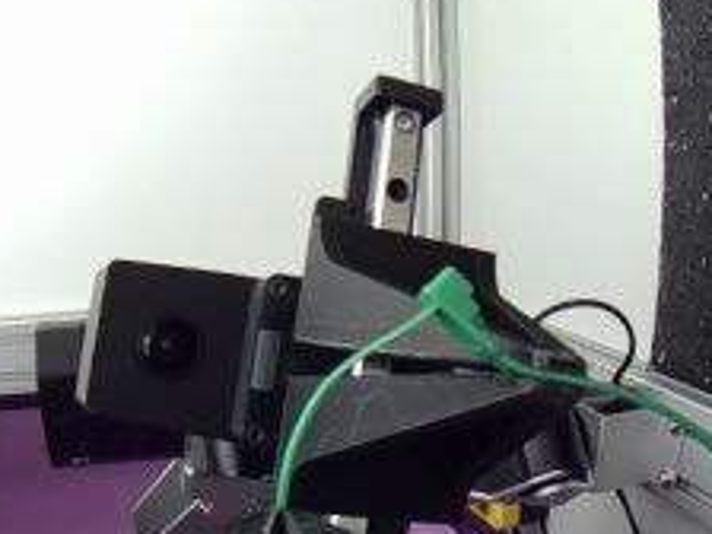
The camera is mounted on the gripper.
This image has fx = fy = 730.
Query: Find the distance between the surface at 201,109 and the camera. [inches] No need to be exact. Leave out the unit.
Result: 30
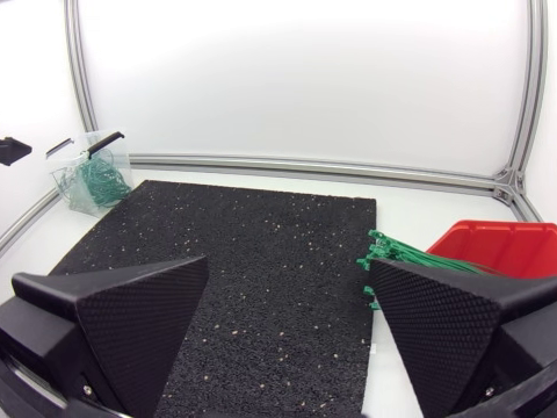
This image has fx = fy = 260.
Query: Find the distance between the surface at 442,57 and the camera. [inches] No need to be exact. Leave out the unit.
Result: 16
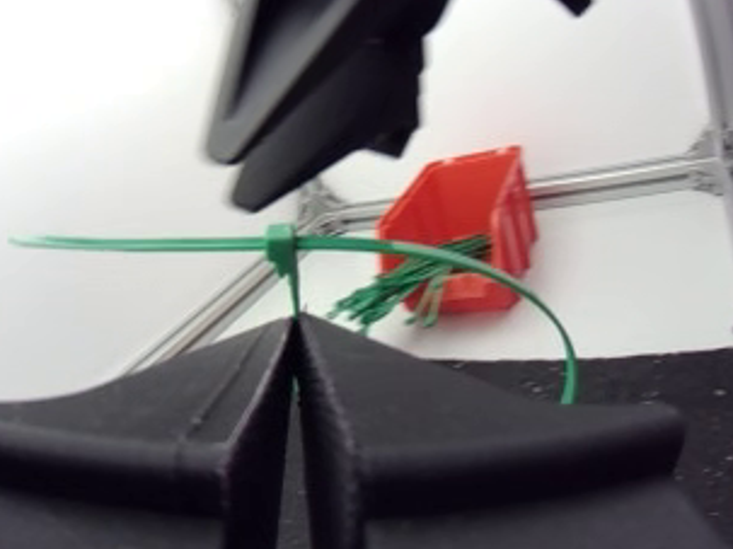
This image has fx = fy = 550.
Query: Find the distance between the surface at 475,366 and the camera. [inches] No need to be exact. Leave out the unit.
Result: 21
